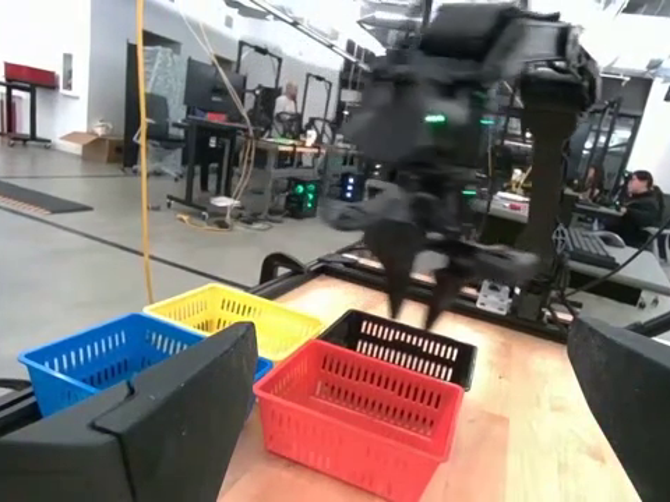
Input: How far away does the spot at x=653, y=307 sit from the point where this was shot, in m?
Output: ~0.960 meters
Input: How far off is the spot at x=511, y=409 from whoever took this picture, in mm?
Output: ~475 millimeters
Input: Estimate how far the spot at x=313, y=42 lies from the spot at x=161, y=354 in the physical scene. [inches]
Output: ~189.3 inches
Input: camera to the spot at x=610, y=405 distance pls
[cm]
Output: ~8.4 centimeters
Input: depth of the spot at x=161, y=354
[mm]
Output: ~423 millimeters
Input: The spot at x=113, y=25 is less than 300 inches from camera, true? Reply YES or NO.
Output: YES
